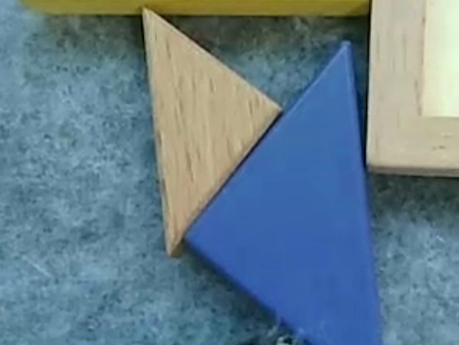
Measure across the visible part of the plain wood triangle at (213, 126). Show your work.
Real size ≈ 2.2 cm
Edge pixels: (154, 133), (272, 121)
Size in the image = √((272 - 154)² + (133 - 121)²) = 119 px
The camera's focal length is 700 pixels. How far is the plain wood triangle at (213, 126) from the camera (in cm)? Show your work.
Depth = focal length × real size / size in the image = 700 × 2.2 / 119 = 12.9 cm
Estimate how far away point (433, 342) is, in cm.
13.1
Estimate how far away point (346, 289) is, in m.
0.125
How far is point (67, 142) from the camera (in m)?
0.141
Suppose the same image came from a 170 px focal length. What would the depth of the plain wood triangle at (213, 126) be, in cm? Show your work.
Depth = focal length × real size / size in the image = 170 × 2.2 / 119 = 3.1 cm
